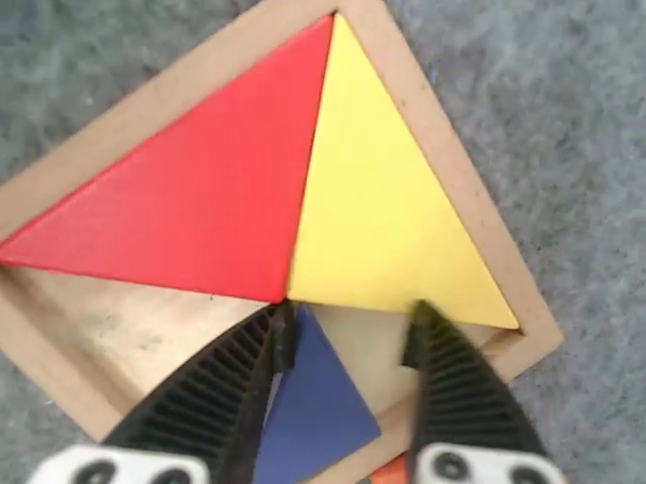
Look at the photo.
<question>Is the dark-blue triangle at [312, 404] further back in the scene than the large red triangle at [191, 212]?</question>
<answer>yes</answer>
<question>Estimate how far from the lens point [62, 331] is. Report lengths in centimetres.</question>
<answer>It's roughly 12.0cm from the lens.</answer>
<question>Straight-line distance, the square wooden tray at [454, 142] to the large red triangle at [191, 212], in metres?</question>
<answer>Straight line: 0.068m.</answer>
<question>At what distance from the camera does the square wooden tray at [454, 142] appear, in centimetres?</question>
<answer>About 11.7cm.</answer>
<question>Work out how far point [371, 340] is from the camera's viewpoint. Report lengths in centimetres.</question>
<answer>I'd estimate 13.3cm.</answer>
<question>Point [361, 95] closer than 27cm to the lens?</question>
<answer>yes</answer>
